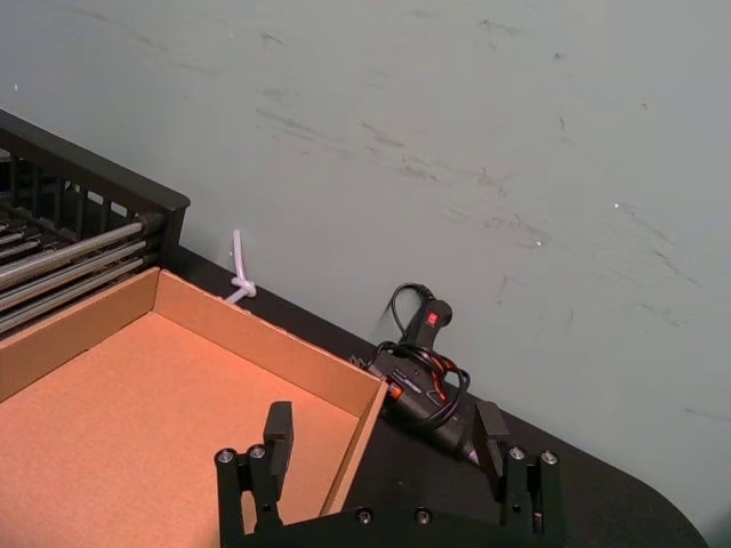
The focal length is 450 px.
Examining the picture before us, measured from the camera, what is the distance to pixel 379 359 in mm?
347

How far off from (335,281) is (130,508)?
25.2 centimetres

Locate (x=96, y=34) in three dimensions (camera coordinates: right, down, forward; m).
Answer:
(-0.261, -0.237, 0.428)

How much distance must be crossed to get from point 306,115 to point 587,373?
1.082ft

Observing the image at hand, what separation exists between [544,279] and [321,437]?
21.7 centimetres

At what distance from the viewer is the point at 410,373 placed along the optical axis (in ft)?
1.136

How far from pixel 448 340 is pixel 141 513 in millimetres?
275

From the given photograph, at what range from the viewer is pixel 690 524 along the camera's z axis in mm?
367

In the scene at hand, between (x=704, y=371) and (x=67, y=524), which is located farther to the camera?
(x=704, y=371)

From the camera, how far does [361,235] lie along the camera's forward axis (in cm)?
40.8

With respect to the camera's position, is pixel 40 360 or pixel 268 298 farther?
pixel 268 298

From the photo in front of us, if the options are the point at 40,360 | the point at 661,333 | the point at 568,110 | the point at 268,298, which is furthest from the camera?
the point at 268,298

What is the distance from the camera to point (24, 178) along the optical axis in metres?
0.393

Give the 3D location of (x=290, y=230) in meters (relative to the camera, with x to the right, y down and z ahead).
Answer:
(-0.074, -0.048, 0.429)

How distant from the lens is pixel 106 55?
1.415ft

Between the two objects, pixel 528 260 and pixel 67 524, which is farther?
pixel 528 260

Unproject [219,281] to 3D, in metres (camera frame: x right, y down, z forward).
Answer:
(-0.144, 0.001, 0.435)

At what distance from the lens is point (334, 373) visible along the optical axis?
33.4 cm

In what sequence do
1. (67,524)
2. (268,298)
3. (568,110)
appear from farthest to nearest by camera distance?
(268,298) > (568,110) > (67,524)

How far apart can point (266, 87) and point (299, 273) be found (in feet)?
0.561

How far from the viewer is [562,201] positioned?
0.347m

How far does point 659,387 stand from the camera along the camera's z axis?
1.219 feet

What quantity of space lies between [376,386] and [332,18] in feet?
0.949
